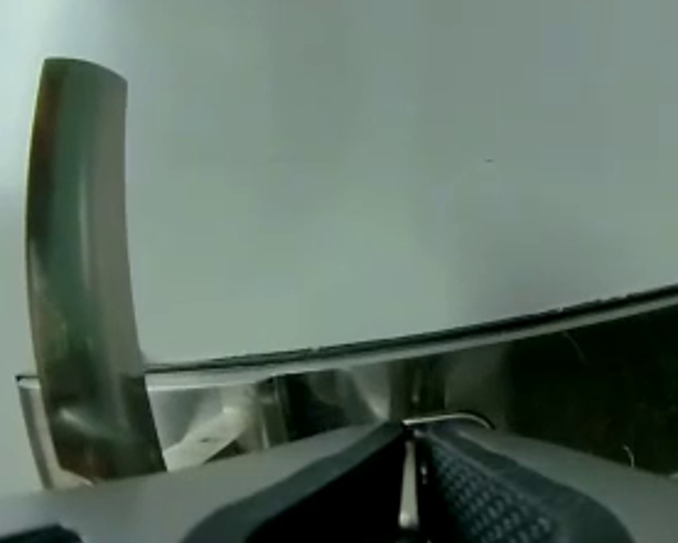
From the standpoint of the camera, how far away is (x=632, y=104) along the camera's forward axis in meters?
0.103

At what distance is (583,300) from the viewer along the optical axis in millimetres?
107

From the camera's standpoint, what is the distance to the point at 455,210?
11.9 cm

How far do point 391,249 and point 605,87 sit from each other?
0.103 meters

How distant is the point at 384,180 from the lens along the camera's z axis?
12.5 centimetres

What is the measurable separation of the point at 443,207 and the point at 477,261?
0.022 m

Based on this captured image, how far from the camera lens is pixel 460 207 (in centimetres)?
11.9

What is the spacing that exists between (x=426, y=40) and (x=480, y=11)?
26 mm

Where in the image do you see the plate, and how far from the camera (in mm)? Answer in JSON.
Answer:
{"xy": [620, 369], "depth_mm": 96}

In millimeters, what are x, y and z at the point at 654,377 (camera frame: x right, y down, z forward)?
(102, 38, 93)

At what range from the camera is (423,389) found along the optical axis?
110 mm

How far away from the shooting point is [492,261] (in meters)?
0.116

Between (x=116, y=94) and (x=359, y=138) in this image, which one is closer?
(x=116, y=94)

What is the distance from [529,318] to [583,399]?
32 millimetres

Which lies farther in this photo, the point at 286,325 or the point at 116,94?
the point at 286,325

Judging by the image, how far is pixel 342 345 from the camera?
127 mm

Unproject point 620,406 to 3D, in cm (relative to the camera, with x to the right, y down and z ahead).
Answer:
(8.9, 4.7, 9.6)

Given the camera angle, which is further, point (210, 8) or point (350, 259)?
point (210, 8)
